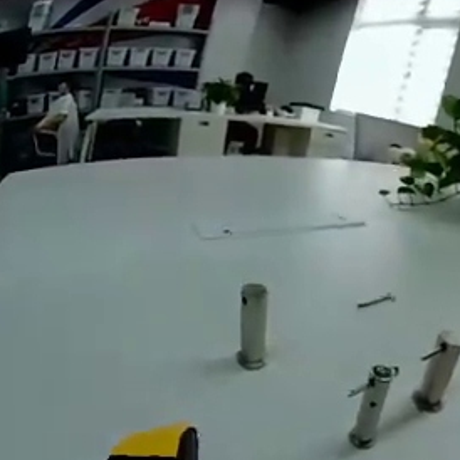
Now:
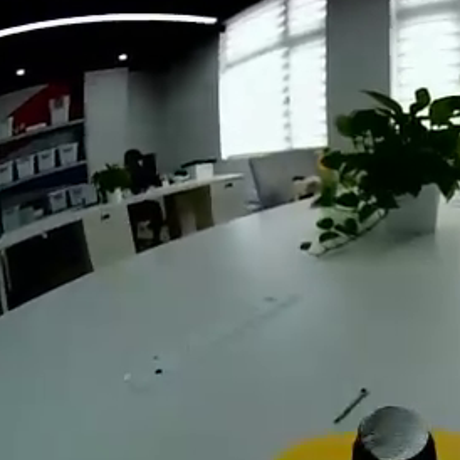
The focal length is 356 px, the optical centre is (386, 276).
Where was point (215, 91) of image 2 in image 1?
[342, 45]
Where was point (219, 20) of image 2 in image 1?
out of view
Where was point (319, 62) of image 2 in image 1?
[448, 50]
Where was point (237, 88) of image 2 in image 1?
[364, 48]
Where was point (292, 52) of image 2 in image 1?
[425, 33]
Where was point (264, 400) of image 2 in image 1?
[305, 276]
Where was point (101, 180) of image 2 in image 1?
[209, 90]
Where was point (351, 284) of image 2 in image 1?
[411, 232]
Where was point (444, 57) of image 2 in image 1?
out of view
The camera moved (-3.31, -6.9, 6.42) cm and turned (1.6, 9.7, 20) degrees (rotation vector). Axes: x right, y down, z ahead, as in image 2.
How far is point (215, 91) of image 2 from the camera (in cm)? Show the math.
In image 1: (342, 45)
Lens distortion: too large to triangulate
Depth by eye ≈ 354.4 cm
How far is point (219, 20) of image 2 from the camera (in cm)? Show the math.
In image 1: out of view, so can't triangulate
Depth by eye ≈ 312.8 cm
